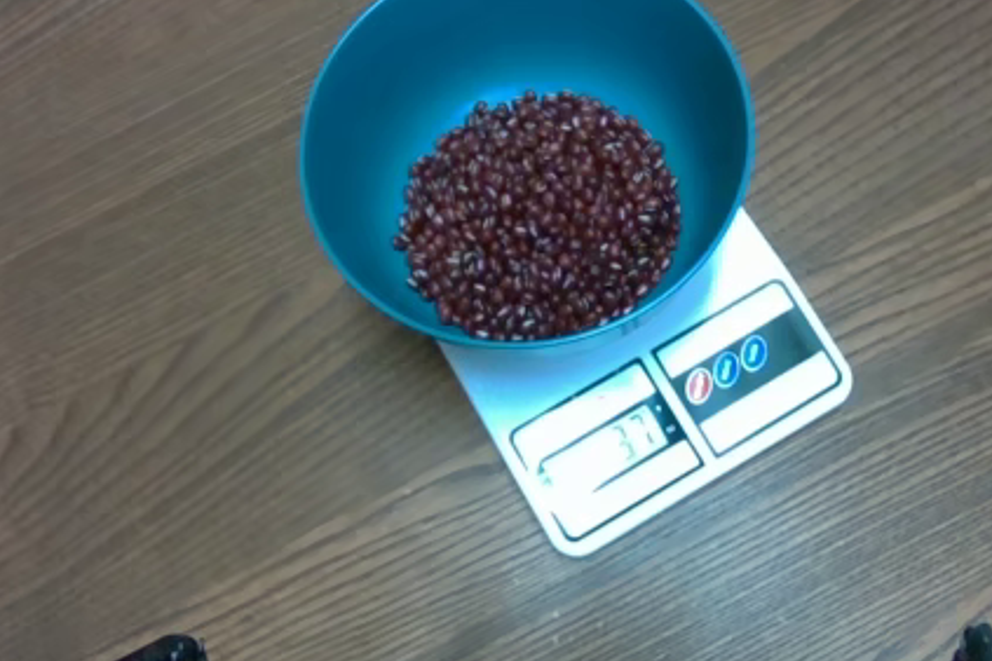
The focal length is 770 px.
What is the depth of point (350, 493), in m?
0.354
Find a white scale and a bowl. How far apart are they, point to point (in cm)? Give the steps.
White scale: at (624, 418), depth ≈ 33.5 cm
Bowl: at (444, 48), depth ≈ 32.4 cm
Gap across the image ≈ 17.6 cm
Depth gap = 33.5 − 32.4 = 1.1 cm
Total distance = √(gap across the image² + depth gap²) = √(17.6² + 1.1²) = 17.6 cm
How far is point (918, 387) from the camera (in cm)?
34.9
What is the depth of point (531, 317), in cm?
31.2
